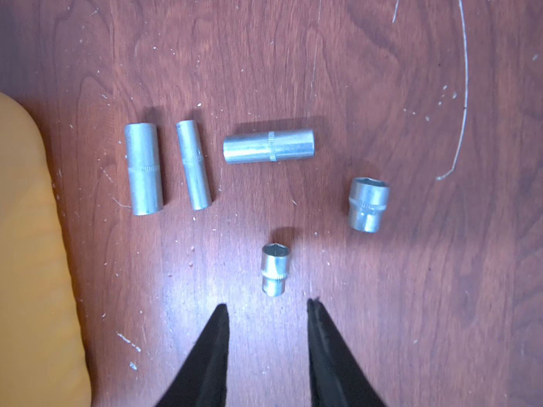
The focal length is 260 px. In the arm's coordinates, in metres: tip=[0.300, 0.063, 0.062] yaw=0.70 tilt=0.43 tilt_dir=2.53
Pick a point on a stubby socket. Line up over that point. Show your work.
Stubby socket: pixel (368, 204)
Spot straight below the gripper: (285, 273)
Offset right in the picture ≈ 0.040 m
Offset up in the picture ≈ 0.035 m
Picture right, in the arm's axes = (cos(yaw), sin(yaw)) = (cos(0.70), sin(0.70)) = (0.765, 0.644)
Picture up, in the arm's axes = (-sin(yaw), cos(yaw)) = (-0.644, 0.765)
Move = offset right × picture right + offset up × picture up = 0.040 × (0.765, 0.644) + 0.035 × (-0.644, 0.765) = (0.008, 0.053) m
Goal = tip + move = (0.300, 0.063) + (0.008, 0.053) = (0.308, 0.116) m
Length of the move = √(0.008² + 0.053²) = 0.054 m
Lined up before the move (within 0.02 m)? 0.054 ≥ 0.02, so no
